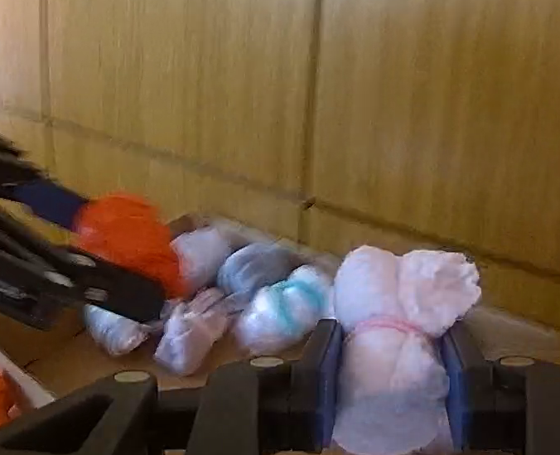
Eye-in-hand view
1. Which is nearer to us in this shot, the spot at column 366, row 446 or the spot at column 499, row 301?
The spot at column 366, row 446 sits closer.
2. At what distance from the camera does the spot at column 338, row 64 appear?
Estimated at 38.0 cm.
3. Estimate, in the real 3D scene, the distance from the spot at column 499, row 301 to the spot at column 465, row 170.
About 8.8 cm apart.
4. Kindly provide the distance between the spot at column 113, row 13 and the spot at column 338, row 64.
I get 23.2 cm.
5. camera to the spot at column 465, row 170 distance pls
35.5 cm or so.
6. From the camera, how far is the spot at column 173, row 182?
It's about 52.1 cm away.
